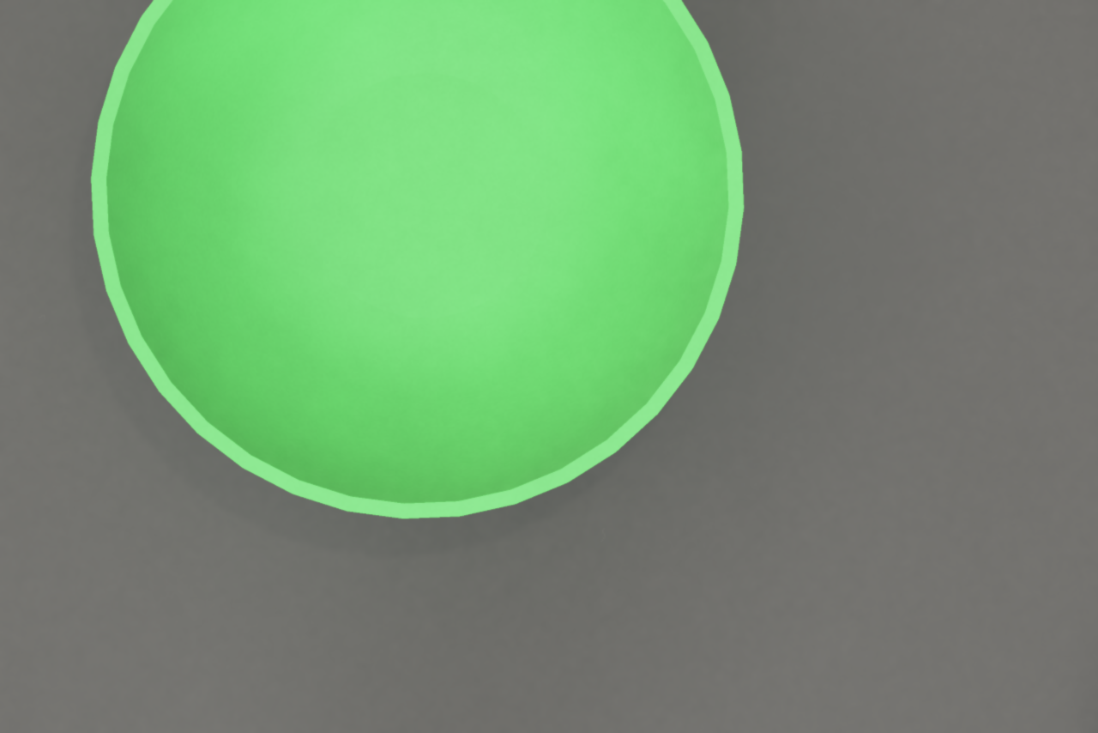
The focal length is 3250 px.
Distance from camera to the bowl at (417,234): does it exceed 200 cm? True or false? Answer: false
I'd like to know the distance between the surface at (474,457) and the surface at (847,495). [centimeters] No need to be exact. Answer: The distance is about 9 cm.
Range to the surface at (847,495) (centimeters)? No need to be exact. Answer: Maybe 70 cm.
